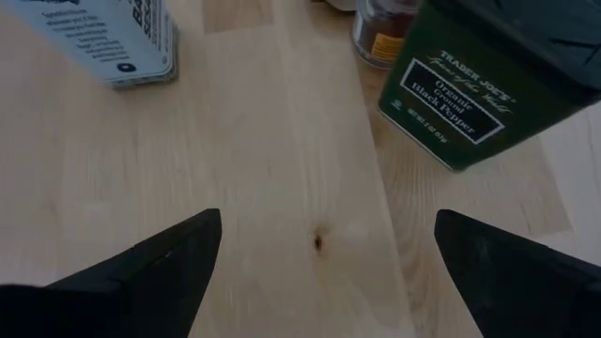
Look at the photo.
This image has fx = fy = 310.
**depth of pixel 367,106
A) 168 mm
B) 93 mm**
A

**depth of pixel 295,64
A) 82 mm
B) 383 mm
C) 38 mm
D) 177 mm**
D

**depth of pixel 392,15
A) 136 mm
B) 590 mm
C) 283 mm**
A

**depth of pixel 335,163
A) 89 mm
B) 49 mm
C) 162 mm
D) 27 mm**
C

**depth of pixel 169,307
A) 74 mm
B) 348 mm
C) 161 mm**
A

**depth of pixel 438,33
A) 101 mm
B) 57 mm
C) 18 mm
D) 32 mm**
A

